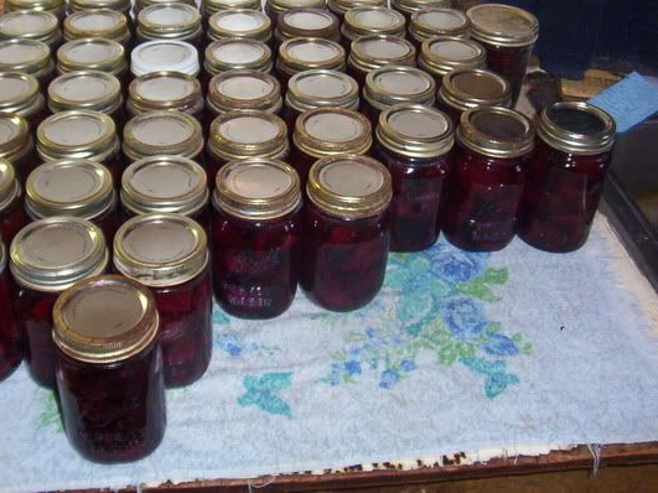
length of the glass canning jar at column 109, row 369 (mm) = 135
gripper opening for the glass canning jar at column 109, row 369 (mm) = 77
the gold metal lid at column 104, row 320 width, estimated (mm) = 77
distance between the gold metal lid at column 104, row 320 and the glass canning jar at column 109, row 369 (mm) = 36
